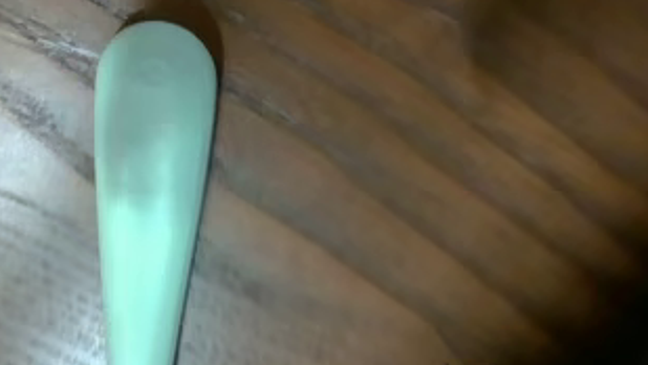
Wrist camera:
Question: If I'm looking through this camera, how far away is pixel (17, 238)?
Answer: 13.5 cm

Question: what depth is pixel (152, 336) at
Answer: 14.6 cm

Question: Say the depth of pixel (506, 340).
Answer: 16.4 cm

